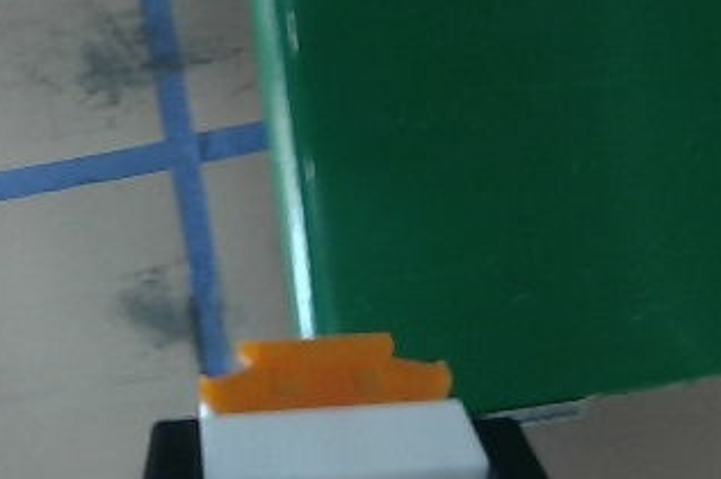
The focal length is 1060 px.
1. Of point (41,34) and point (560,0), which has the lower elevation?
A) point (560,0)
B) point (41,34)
B
